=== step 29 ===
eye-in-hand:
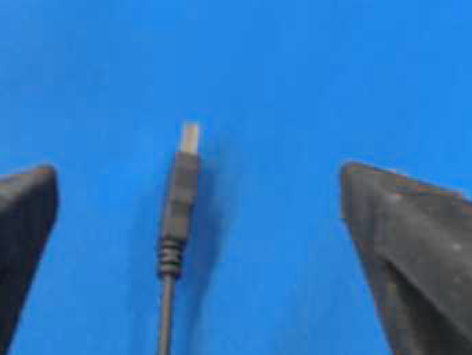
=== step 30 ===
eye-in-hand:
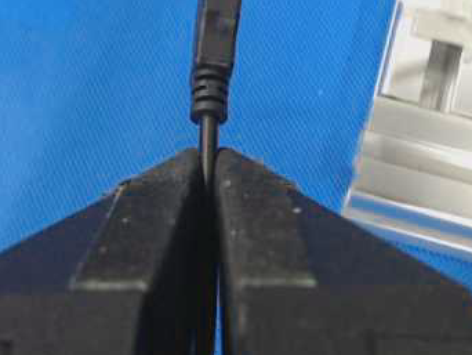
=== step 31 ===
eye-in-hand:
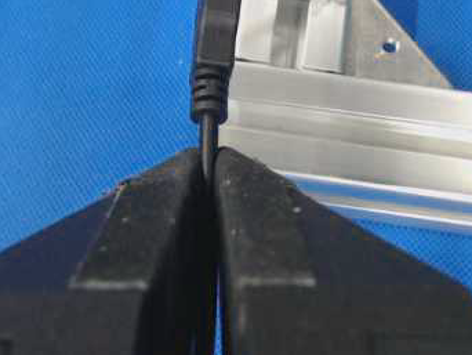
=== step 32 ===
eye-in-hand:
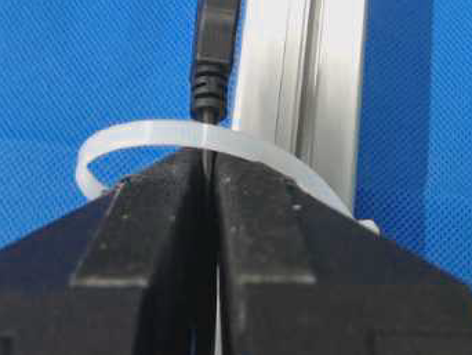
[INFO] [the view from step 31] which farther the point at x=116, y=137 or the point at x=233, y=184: The point at x=116, y=137.
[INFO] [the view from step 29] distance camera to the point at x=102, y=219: 10 inches.
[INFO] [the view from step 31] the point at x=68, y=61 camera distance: 10 inches.
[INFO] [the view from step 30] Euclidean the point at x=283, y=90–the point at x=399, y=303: 8 inches.
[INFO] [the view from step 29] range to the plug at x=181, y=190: 10 inches.
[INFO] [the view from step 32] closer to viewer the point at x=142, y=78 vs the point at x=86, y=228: The point at x=86, y=228.
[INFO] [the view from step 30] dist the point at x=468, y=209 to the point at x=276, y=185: 5 inches.
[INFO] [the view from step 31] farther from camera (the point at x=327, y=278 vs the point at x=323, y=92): The point at x=323, y=92.
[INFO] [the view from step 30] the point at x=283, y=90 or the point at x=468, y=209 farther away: The point at x=283, y=90.
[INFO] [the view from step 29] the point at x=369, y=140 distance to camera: 11 inches.
